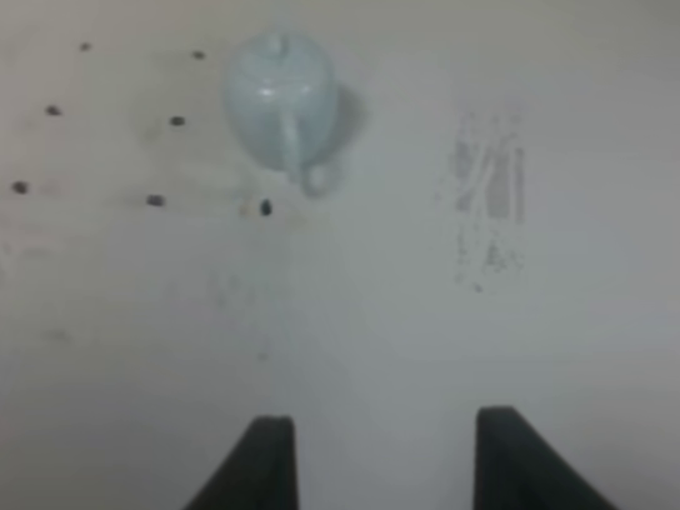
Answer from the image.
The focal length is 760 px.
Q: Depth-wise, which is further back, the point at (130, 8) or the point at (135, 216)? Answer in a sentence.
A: Of the pair the point at (130, 8) and the point at (135, 216), the one farther out is the point at (130, 8).
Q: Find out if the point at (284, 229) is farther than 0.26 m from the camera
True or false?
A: true
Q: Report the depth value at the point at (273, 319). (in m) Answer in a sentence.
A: In this image, the depth of the point at (273, 319) is roughly 0.422 m.
